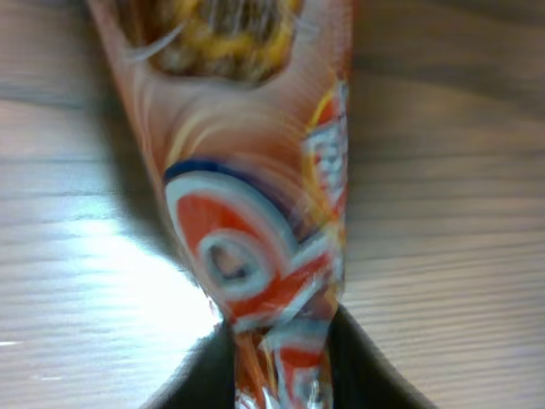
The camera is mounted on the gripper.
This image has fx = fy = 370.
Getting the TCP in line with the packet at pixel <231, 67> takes eight millimetres to the left and sixty-six millimetres up.
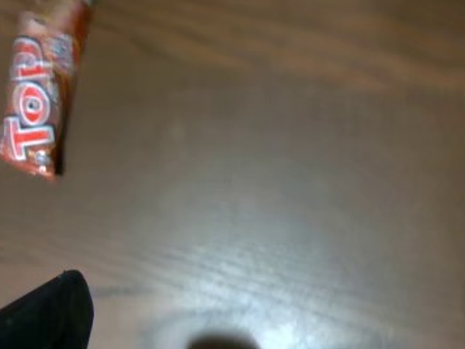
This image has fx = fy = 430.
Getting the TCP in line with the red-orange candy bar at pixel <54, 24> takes one hundred seventy-nine millimetres to the left and twenty-one millimetres up.
